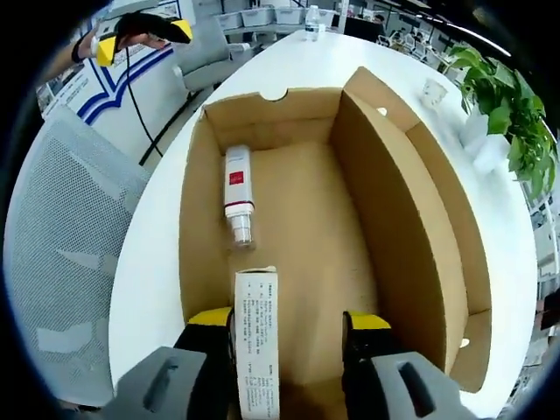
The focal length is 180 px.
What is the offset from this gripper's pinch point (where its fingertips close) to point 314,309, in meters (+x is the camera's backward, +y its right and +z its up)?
(-0.032, 0.013, -0.024)

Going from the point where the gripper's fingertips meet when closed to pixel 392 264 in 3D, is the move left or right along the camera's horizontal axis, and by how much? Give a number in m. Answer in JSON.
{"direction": "right", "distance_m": 0.079}

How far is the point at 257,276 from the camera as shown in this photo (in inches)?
4.15

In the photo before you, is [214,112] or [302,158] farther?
[302,158]

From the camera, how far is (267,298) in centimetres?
10.0

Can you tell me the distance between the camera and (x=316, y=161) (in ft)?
0.726

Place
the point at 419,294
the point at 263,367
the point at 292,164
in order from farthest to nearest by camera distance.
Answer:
the point at 292,164 → the point at 419,294 → the point at 263,367

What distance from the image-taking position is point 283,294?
0.164 meters

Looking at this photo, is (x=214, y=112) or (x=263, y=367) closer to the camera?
(x=263, y=367)

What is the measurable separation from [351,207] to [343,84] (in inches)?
12.97

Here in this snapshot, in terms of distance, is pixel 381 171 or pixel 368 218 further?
pixel 368 218

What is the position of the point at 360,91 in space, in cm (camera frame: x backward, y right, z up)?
(-16.0, 8.3, 15.3)

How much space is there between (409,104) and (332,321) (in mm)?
493

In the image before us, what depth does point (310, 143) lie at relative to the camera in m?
0.228

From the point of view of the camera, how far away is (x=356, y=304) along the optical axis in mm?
161

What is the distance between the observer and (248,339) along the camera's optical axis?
89 mm

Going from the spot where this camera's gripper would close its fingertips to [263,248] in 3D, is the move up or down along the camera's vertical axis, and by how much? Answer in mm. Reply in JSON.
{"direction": "up", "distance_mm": 32}

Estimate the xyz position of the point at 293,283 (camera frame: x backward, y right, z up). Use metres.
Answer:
(-0.169, 0.005, -0.055)

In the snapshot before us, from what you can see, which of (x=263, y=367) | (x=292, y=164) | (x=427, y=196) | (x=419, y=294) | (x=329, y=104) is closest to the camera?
(x=263, y=367)

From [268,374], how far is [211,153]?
0.193 meters

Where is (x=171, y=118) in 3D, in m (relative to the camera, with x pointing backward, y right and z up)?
(-1.314, -1.130, 1.033)

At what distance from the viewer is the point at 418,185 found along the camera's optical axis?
131mm

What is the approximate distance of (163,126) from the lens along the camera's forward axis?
1263 millimetres

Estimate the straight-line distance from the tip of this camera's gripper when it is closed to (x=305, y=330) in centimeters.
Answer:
4.9

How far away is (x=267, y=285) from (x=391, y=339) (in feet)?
0.243

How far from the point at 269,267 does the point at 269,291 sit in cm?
6.8

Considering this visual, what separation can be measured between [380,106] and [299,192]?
15.9cm
